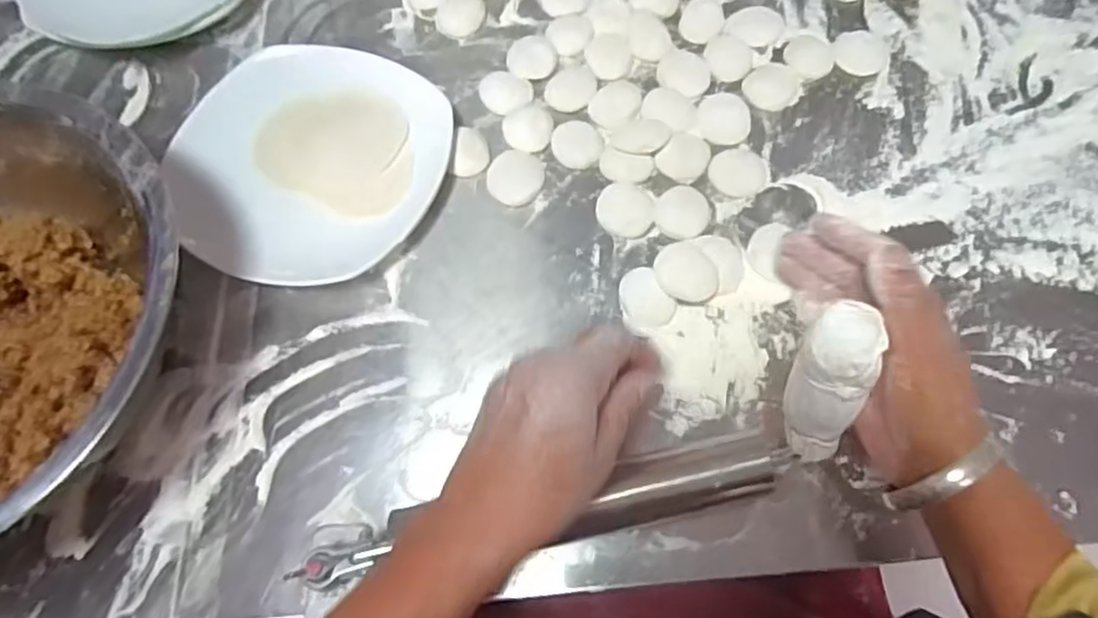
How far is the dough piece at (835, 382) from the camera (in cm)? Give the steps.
Endpoints: (862, 302), (797, 457)
True size ≈ 8.0 cm
Size in the image = √((862 − 797)² + (457 − 302)²) = 168 px
Focal length ≈ 680 px
Depth = focal length × true size ÷ size in the image = 680 × 8.0 ÷ 168 = 32.4 cm
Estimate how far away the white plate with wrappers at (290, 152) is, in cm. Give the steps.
Endpoints: (162, 164), (450, 164)
True size ≈ 19.2 cm
Size in the image = 450 − 162 = 288 px
Depth = focal length × true size ÷ size in the image = 680 × 19.2 ÷ 288 = 45.3 cm
